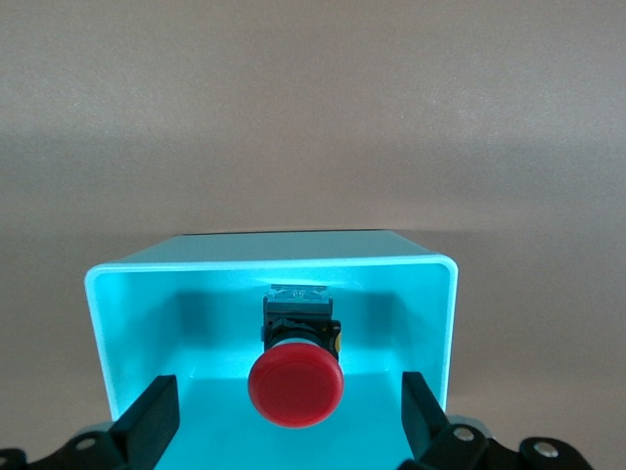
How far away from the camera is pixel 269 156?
20.2 centimetres

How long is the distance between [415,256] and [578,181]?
13.3 cm

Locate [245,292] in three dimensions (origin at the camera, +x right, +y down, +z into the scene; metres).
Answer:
(-0.041, 0.031, 0.222)

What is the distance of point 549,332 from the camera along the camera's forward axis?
9.30 inches

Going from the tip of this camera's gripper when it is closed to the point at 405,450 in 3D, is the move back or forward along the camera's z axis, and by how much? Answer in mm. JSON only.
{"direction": "forward", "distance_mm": 19}

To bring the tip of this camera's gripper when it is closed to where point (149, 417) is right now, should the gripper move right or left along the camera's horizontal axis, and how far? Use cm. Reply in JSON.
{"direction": "left", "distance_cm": 4.4}

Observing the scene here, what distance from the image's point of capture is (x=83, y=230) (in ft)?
0.686

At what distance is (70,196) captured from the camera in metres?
0.204

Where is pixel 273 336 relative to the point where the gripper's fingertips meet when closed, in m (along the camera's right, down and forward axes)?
(-0.009, -0.017, 0.011)

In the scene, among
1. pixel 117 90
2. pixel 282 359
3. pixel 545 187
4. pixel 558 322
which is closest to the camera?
pixel 282 359

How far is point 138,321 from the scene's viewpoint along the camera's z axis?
174 millimetres

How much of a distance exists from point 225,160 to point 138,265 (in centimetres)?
8.1

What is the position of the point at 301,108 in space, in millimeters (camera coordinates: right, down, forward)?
(-7, -68, 196)

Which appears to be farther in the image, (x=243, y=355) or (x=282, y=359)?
(x=243, y=355)

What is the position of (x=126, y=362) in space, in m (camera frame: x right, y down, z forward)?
(-0.083, 0.054, 0.164)

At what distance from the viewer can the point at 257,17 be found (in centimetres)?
18.5

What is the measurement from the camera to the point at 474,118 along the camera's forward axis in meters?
0.201

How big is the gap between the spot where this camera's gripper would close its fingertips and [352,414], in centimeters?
6.3

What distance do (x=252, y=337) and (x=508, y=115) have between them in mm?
191

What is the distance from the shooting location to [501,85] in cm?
19.7

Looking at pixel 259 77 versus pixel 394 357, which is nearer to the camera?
pixel 259 77

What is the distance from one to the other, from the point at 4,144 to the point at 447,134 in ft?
0.765

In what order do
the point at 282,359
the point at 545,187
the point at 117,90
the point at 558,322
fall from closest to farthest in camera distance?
the point at 282,359
the point at 117,90
the point at 545,187
the point at 558,322

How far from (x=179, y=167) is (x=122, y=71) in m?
0.054

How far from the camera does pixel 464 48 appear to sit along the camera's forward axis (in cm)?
19.1

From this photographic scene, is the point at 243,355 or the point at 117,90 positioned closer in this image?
the point at 117,90

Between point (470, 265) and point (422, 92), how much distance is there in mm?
102
